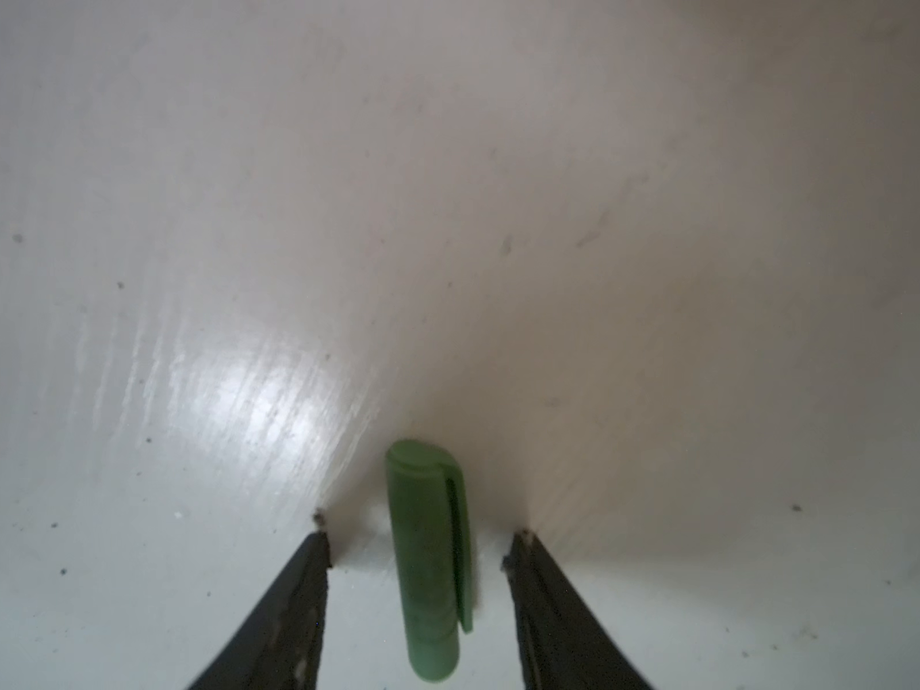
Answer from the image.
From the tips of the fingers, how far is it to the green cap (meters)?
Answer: 0.01 meters
